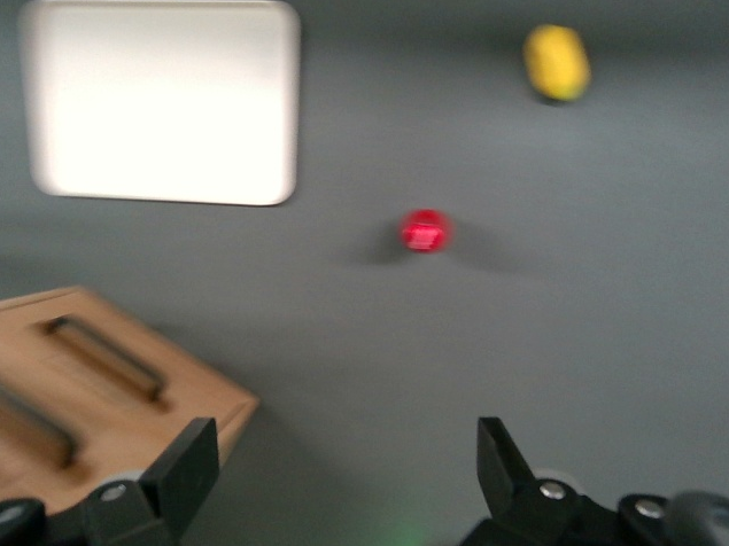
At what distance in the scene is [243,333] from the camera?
0.673 metres

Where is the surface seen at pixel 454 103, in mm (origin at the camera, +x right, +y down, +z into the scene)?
(118, -224, 582)

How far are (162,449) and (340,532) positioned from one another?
0.362m

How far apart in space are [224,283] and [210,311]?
1.93 inches

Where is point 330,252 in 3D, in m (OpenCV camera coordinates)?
(-0.049, -0.029, 0.635)

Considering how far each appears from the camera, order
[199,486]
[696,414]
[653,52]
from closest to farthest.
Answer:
[199,486] < [653,52] < [696,414]

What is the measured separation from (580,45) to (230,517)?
0.862m

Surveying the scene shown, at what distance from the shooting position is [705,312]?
58.5cm

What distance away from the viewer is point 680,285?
1.912 ft

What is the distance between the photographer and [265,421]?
27.09 inches

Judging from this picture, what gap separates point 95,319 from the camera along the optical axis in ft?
2.118

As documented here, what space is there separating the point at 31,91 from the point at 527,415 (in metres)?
0.859

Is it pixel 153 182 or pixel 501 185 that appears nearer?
pixel 501 185

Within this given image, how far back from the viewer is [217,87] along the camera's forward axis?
2.038 ft

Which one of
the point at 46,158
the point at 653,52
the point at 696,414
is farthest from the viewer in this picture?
the point at 46,158

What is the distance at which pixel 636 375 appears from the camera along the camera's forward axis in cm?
61.0

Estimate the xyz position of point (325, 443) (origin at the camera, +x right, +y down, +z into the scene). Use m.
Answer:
(-0.060, 0.263, 0.681)

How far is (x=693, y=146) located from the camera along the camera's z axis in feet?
1.815

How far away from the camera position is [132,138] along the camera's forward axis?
2.110 ft

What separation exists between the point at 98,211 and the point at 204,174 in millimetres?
177

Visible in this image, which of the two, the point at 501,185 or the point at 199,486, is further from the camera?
the point at 501,185

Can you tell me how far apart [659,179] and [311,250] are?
18.64 inches
